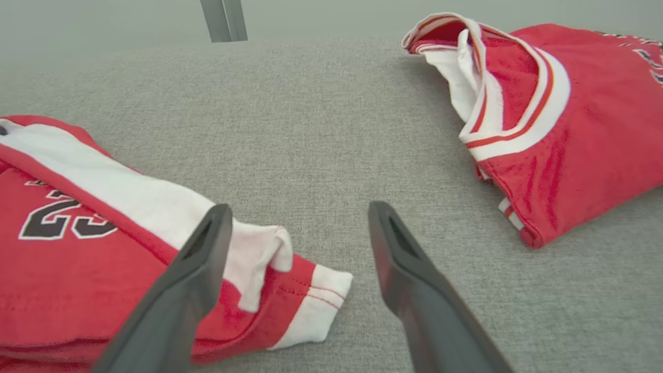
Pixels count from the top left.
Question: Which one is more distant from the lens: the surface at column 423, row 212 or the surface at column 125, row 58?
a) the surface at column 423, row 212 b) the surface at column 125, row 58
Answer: b

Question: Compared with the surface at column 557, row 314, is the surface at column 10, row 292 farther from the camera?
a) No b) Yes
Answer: a

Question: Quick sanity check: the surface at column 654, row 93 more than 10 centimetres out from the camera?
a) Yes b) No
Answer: a

